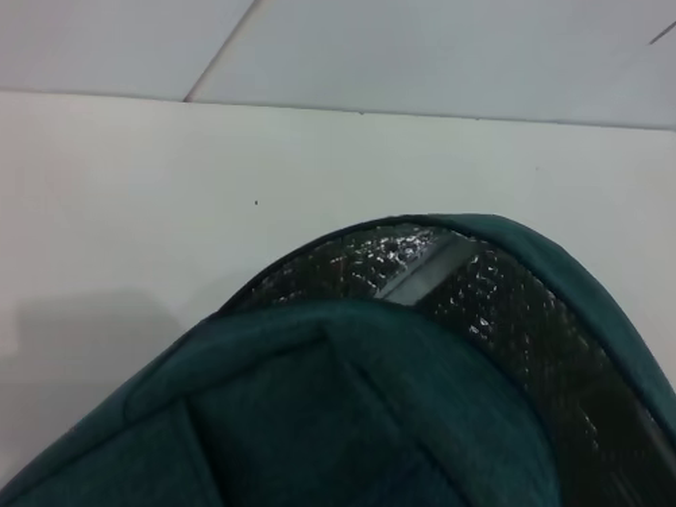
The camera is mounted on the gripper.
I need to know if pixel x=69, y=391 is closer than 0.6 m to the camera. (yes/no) yes
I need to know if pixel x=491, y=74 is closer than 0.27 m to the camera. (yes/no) no
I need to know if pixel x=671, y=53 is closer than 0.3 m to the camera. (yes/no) no
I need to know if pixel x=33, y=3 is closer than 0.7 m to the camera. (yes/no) yes
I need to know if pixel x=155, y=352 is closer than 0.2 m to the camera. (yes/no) no
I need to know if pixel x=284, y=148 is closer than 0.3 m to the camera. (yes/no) no
